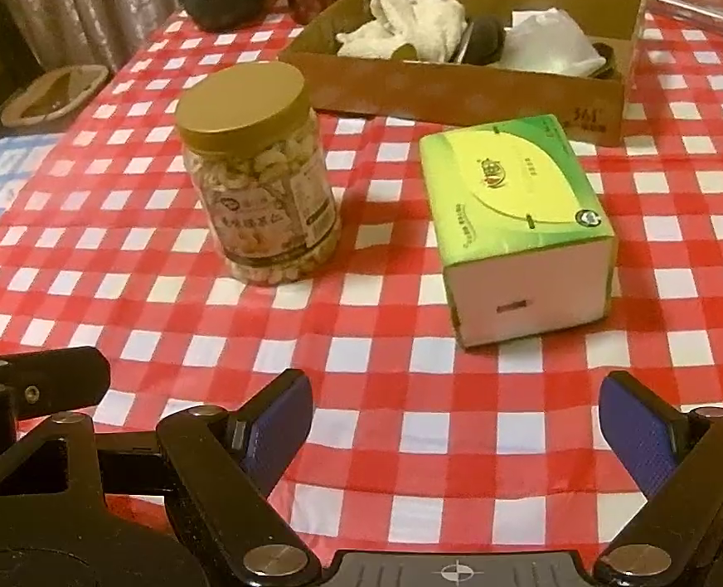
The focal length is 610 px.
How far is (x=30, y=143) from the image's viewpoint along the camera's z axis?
1270 mm

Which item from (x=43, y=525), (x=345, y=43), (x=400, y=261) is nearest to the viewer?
(x=43, y=525)

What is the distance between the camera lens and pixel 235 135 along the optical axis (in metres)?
0.370

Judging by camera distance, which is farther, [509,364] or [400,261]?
[400,261]

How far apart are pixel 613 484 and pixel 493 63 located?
0.398 m

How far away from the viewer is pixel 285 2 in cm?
83.2

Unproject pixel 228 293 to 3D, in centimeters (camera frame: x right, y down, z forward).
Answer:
(-10.0, 0.1, 46.1)

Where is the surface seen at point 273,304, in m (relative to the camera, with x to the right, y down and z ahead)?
(-0.064, 0.009, 0.447)

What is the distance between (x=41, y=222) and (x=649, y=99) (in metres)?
0.615

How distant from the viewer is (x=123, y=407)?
1.323ft

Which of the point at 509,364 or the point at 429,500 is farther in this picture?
the point at 509,364

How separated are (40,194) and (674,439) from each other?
66.2 centimetres

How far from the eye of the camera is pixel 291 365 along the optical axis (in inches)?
15.95

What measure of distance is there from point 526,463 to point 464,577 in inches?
11.23

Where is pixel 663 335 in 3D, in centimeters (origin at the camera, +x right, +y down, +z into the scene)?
(18.8, 2.9, 35.6)

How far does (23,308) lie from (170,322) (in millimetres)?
159

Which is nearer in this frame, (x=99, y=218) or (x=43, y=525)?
(x=43, y=525)

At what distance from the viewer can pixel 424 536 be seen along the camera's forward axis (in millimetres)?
307

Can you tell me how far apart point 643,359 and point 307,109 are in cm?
26.9

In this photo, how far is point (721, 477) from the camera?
0.069 metres

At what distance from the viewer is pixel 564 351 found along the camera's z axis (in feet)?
1.201

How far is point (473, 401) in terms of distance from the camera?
357 millimetres

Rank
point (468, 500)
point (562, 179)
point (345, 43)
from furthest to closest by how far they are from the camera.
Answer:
point (345, 43) > point (562, 179) > point (468, 500)
